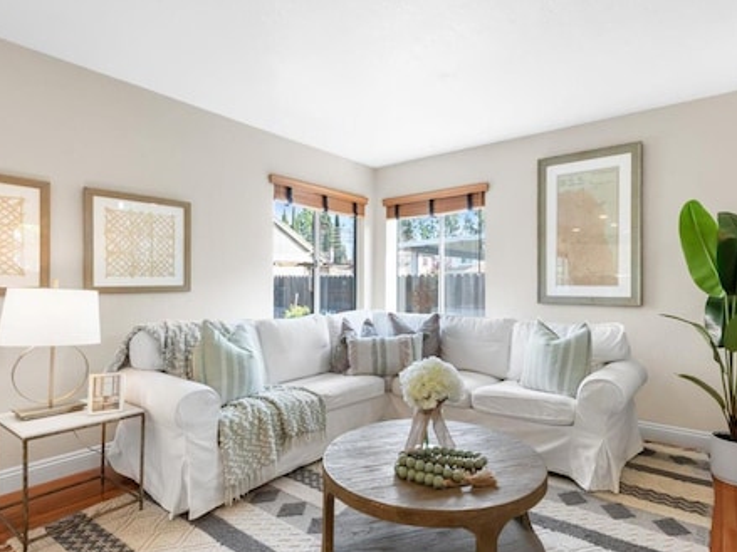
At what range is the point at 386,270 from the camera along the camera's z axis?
4.95 metres

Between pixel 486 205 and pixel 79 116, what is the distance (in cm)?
307

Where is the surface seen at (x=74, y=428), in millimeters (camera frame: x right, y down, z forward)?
(-1341, 706, 2229)

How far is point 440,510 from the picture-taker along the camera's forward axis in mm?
1503

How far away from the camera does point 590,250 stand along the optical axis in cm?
356

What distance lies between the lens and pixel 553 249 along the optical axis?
12.3ft

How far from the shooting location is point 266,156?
13.1 ft

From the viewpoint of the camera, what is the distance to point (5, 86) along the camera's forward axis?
268 cm

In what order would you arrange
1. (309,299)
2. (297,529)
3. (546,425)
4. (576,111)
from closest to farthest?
(297,529) → (546,425) → (576,111) → (309,299)

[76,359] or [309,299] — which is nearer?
[76,359]

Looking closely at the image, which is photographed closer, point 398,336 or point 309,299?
point 398,336

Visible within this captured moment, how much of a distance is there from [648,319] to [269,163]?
3.20m

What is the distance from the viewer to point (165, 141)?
3.34 m

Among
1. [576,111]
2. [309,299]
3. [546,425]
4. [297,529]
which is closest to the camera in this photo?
[297,529]

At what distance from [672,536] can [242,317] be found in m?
3.06

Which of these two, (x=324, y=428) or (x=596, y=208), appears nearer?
(x=324, y=428)

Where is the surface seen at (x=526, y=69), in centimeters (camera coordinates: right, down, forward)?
(95, -123, 279)

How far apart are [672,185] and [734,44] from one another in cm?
100

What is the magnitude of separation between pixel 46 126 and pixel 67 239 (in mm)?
639

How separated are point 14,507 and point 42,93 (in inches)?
87.6

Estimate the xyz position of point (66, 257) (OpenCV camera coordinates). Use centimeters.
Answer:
(-175, -10, 286)

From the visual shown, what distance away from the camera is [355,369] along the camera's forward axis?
3504 mm

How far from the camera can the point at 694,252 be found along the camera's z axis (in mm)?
2643
